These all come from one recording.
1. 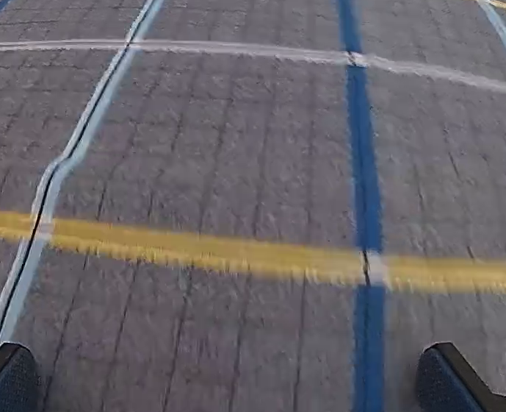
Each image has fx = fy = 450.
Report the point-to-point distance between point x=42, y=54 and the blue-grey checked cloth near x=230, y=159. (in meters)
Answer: 0.119
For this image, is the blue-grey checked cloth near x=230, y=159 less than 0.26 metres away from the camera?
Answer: yes
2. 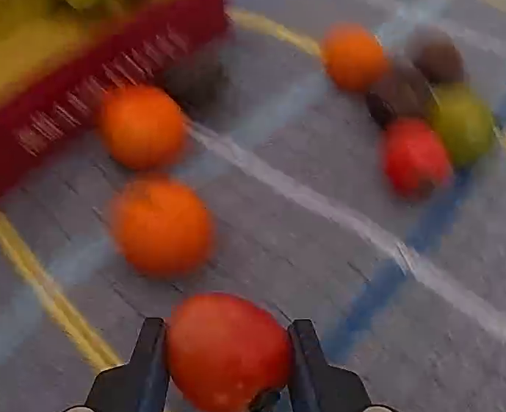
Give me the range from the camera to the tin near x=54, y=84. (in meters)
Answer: 0.211
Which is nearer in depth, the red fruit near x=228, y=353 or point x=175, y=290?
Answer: red fruit near x=228, y=353
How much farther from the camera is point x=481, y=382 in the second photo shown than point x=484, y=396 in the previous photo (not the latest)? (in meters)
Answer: 0.061
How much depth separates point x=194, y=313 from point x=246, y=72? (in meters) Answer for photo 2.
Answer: 0.168
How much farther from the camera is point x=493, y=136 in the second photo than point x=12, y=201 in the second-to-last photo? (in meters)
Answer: 0.053
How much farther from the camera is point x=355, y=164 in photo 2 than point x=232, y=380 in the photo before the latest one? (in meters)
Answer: 0.105
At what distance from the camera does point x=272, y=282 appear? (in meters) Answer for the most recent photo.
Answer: 0.175
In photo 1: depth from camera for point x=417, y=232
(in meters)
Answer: 0.143
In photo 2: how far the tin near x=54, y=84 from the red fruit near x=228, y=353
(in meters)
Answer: 0.178
